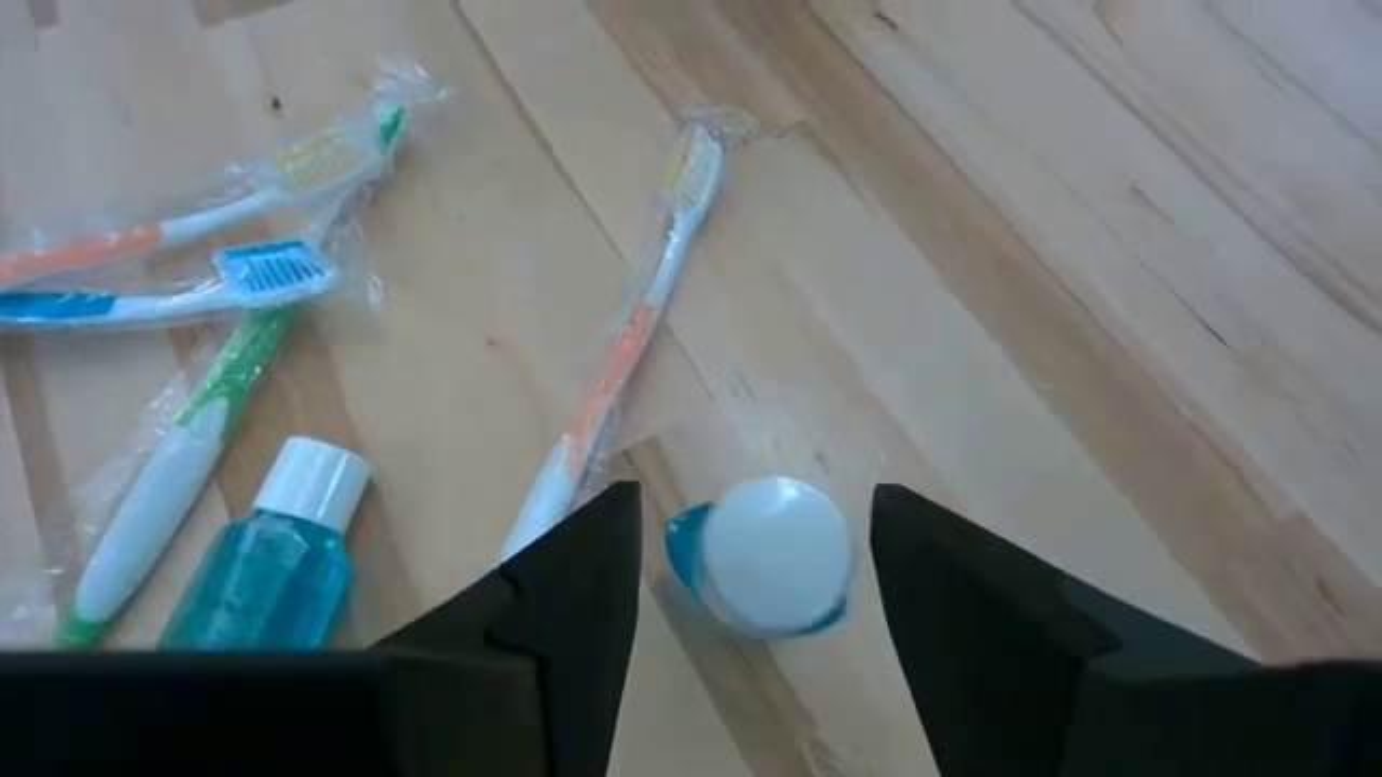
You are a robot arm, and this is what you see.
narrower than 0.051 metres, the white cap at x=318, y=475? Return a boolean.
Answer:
true
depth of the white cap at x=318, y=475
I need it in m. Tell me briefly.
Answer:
Approximately 0.177 metres.
